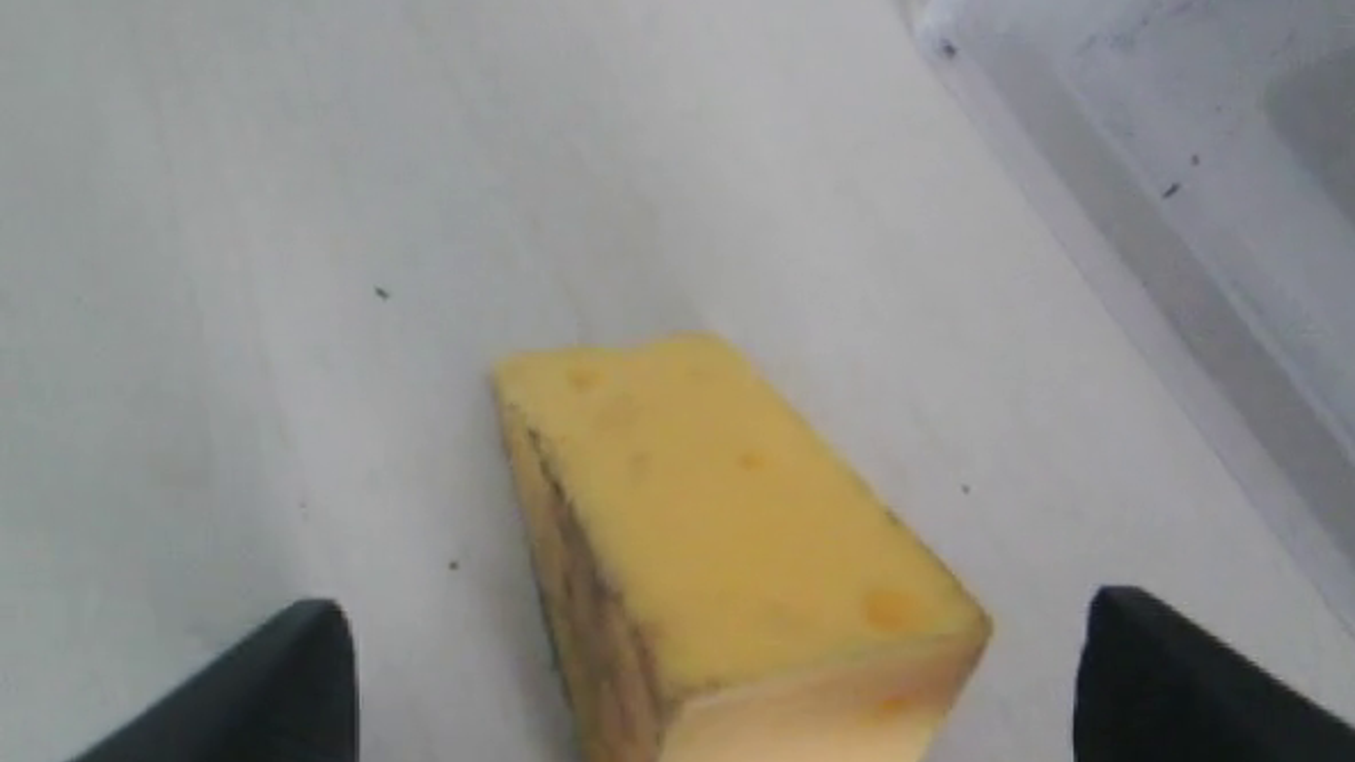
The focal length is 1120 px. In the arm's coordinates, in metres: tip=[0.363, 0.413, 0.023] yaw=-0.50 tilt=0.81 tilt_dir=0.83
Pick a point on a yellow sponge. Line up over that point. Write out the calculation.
Yellow sponge: at (733, 600)
Going straight down, the gripper lands at: (722, 668)
Offset right in the image ~ -0.002 m
Offset up in the image ~ 0.004 m
Image right, in the arm's axes = (cos(yaw), sin(yaw)) = (cos(-0.50), sin(-0.50)) = (0.878, -0.479)
Image up, in the arm's axes = (-sin(yaw), cos(yaw)) = (0.479, 0.878)
Move = offset right * image right + offset up * image up = -0.002 * (0.878, -0.479) + 0.004 * (0.479, 0.878) = (0.000, 0.004) m
Target = tip + move = (0.363, 0.413) + (0.000, 0.004) = (0.363, 0.417) m
Length of the move = sqrt(0.000**2 + 0.004**2) = 0.004 m
Lined up to begin with (within 0.02 m)? 0.004 < 0.02, so yes
